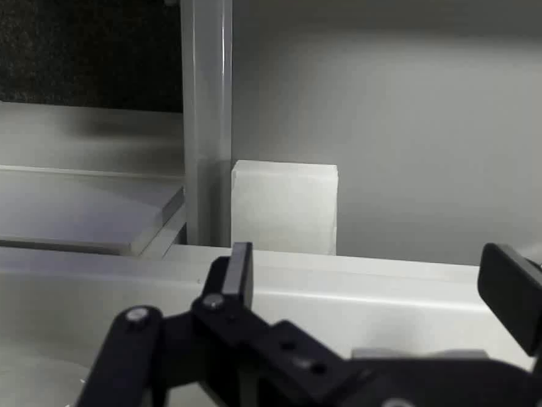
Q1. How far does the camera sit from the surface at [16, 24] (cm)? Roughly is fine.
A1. Approximately 105 cm.

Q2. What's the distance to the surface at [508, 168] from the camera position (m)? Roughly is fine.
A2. Approximately 0.47 m.

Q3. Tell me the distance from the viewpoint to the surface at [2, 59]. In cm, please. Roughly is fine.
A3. Approximately 108 cm.

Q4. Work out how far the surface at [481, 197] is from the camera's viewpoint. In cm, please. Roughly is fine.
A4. Approximately 49 cm.

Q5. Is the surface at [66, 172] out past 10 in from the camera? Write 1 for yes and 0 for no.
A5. 1

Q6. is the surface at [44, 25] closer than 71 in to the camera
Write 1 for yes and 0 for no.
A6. 1

